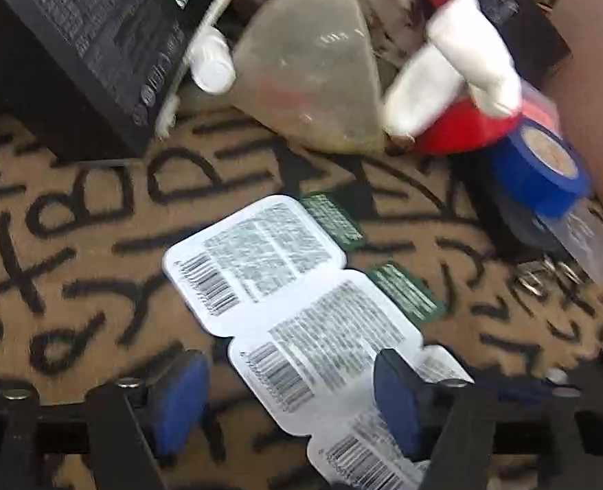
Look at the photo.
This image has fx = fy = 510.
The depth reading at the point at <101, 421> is 0.083 metres.
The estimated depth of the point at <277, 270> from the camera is 0.195 metres.
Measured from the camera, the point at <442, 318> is 0.202 metres away.
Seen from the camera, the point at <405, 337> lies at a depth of 0.192 metres.
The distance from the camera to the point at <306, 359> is 0.176 metres.
